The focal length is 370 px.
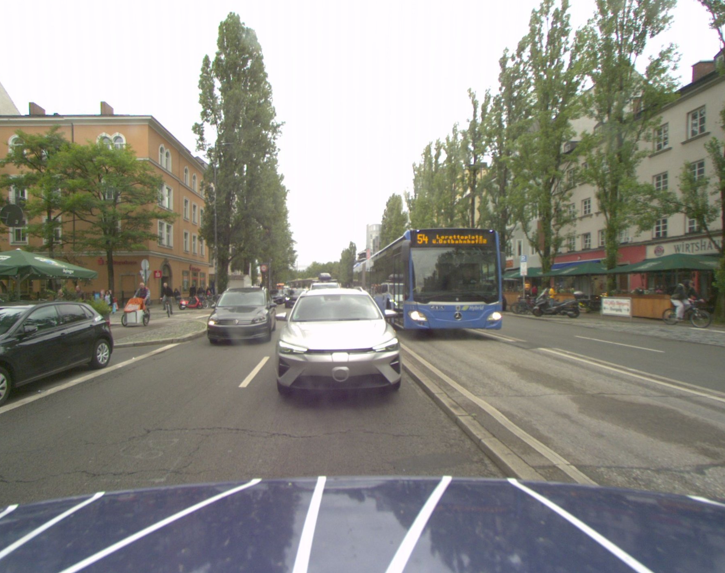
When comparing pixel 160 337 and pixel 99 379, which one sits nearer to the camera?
pixel 99 379

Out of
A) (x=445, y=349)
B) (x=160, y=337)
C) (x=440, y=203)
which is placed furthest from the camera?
(x=440, y=203)

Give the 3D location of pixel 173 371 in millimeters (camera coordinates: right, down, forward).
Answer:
(-4056, 1795, 7445)

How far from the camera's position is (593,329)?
16.2m

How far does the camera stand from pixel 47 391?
5825 millimetres

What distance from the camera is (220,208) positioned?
104 ft

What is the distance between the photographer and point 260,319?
33.3 ft

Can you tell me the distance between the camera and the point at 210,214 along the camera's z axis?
31.9 m

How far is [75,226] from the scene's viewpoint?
30.5 metres

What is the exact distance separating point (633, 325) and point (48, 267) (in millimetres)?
22644

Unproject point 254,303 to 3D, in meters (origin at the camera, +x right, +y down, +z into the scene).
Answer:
(-3.66, 0.58, 12.00)

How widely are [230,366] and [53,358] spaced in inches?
126

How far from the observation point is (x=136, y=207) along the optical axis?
82.8ft

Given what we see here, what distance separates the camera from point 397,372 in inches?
195

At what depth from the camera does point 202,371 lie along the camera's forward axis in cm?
737

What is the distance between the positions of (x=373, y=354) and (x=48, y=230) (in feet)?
99.5

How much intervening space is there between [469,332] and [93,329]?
10521 millimetres

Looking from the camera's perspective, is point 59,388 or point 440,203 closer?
point 59,388

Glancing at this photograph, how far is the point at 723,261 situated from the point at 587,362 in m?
12.9

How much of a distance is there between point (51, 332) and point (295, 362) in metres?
4.55

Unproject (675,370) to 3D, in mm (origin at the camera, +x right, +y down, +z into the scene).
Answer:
(5975, 1638, 7890)

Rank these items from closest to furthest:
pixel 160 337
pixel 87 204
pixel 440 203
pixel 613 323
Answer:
pixel 160 337 → pixel 613 323 → pixel 87 204 → pixel 440 203
